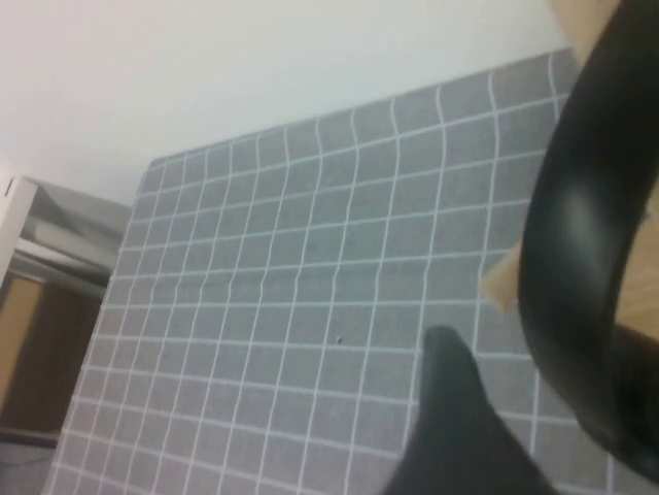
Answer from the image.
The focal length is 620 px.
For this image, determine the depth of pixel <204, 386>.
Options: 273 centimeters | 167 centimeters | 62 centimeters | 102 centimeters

62 centimeters

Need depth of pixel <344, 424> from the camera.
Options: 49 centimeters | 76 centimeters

49 centimeters

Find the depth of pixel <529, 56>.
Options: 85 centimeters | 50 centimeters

50 centimeters

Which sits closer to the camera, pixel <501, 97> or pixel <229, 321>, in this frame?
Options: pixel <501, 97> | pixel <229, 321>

pixel <501, 97>

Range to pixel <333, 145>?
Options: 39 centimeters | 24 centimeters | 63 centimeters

63 centimeters

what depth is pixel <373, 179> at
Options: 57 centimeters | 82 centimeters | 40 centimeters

57 centimeters

